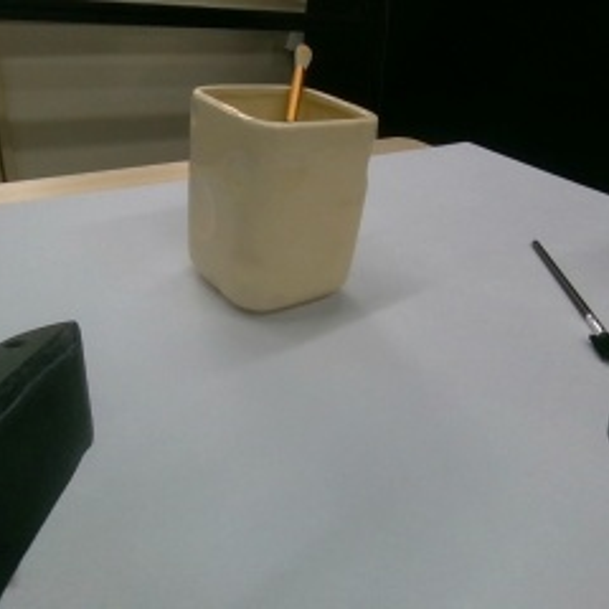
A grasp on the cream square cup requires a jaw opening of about 9.7 centimetres.
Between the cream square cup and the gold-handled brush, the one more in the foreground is the cream square cup.
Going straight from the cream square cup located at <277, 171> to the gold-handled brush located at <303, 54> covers 11.0 centimetres.
